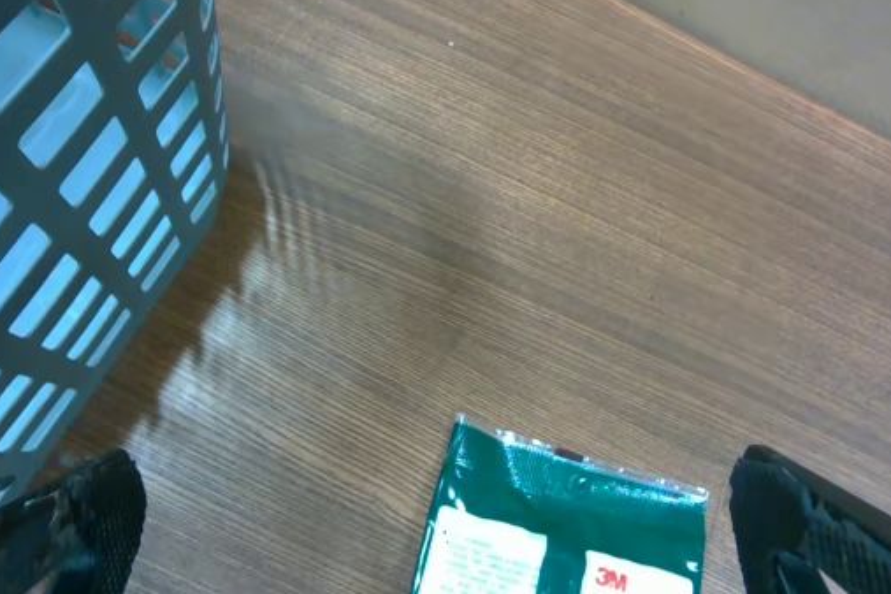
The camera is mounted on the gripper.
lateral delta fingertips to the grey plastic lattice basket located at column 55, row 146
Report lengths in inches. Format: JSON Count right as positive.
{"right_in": -3.9}
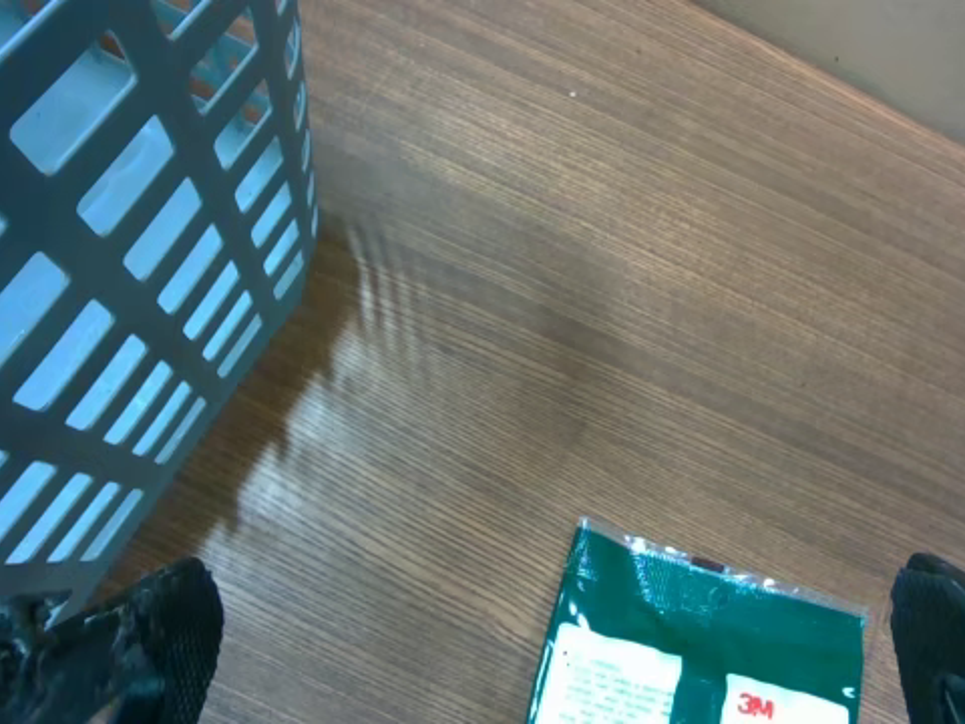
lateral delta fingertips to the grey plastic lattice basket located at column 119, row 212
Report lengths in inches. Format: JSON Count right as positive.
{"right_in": -3.9}
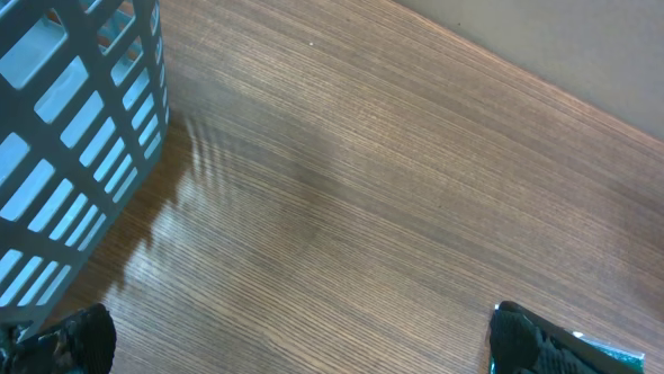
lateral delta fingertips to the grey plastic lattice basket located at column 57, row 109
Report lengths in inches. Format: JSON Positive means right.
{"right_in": -3.9}
